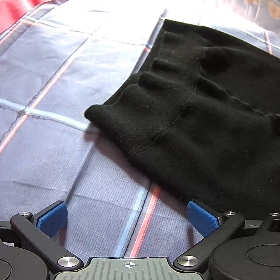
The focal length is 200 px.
A string stretched from the blue plaid bedsheet seen at (25,137) to the spot at pixel (166,253) would measure 177 millimetres.
Measured from the camera, the closer of the spot at pixel (7,217) and the blue plaid bedsheet seen at (25,137) is the spot at pixel (7,217).
When the spot at pixel (77,134) and the spot at pixel (208,64) are compared by camera distance, the farther is the spot at pixel (208,64).
The spot at pixel (166,253) lies at roughly 142 millimetres from the camera.
